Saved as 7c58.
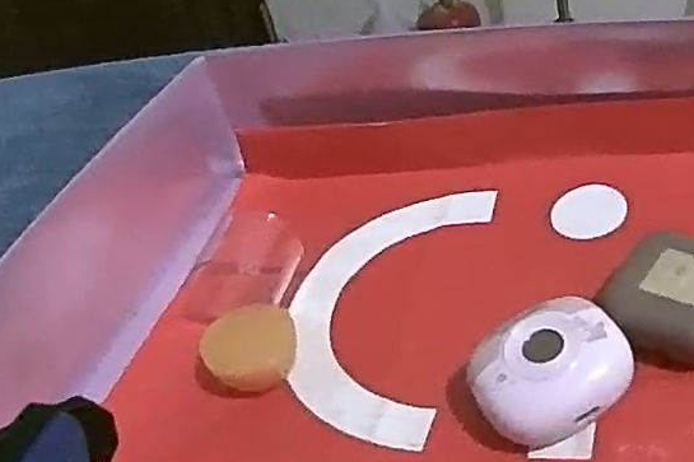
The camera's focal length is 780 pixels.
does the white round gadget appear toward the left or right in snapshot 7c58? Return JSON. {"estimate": "right"}
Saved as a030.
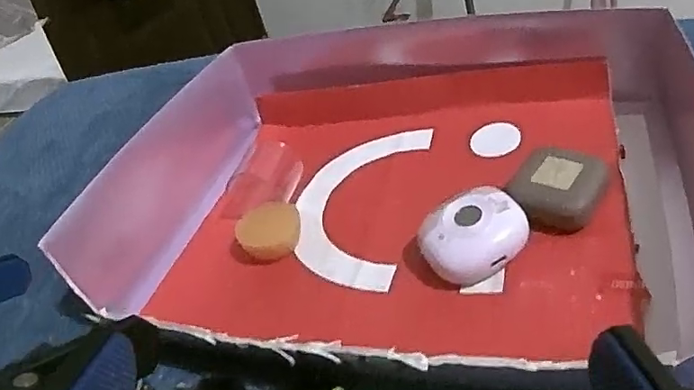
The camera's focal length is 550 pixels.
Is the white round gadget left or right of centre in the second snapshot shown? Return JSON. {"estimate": "right"}
